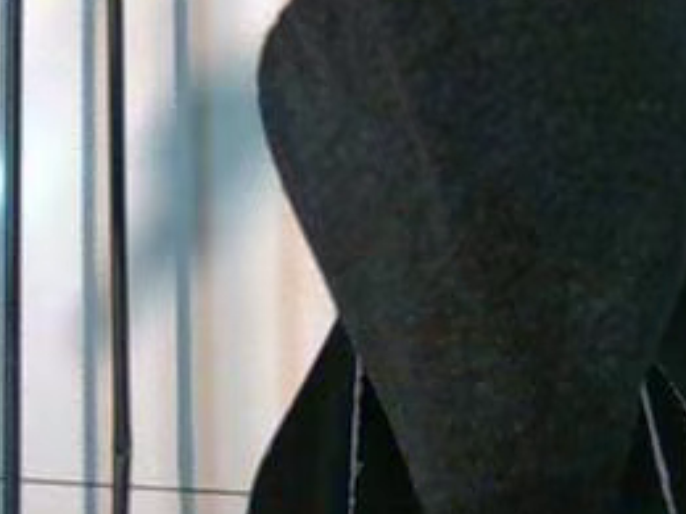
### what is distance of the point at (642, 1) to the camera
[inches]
~2.5 in.

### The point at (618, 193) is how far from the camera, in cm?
~6.3 cm.

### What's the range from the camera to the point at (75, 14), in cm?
~100.3 cm.

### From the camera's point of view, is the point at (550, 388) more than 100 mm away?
No.

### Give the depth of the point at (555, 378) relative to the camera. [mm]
~63 mm.

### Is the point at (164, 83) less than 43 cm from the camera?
No.

